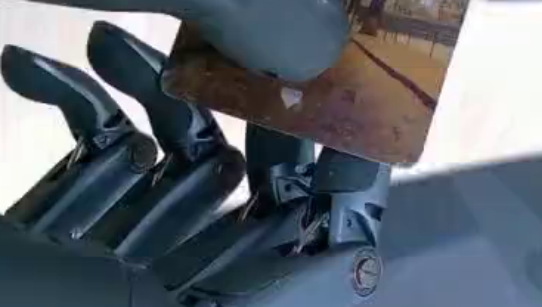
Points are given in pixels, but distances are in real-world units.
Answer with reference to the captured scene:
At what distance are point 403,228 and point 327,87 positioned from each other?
1.921 m

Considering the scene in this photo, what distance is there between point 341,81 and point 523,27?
333mm

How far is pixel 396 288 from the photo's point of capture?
2.175 m

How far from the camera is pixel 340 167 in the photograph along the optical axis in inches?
5.17

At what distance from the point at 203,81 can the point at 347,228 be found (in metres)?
0.042

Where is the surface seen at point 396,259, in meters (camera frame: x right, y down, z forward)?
(0.411, 0.342, 2.069)

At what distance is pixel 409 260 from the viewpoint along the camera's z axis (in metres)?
2.122

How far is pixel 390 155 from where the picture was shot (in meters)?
0.119

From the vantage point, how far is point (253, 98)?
0.410 ft

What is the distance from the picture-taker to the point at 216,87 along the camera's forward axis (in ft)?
0.416

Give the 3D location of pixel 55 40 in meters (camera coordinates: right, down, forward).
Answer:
(-0.087, -0.046, 0.266)

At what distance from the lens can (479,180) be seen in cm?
151.3

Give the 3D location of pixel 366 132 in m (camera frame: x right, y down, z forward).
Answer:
(0.018, -0.004, 0.120)

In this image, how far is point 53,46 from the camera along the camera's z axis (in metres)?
0.267

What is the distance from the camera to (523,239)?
1.424 m
